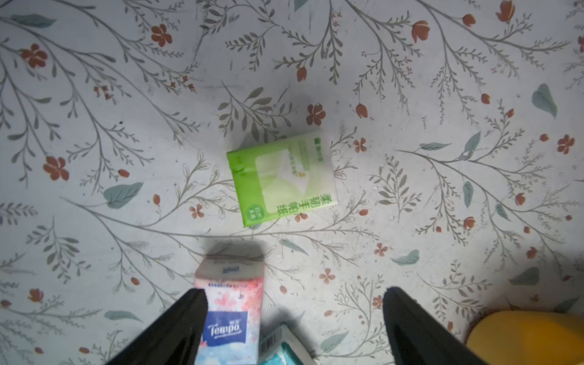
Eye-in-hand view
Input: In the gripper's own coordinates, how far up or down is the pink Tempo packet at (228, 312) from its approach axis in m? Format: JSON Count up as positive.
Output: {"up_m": -0.064}
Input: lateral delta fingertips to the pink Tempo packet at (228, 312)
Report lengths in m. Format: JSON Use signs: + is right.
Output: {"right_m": -0.047}
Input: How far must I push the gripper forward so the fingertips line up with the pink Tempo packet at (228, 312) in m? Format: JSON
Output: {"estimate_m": 0.034}
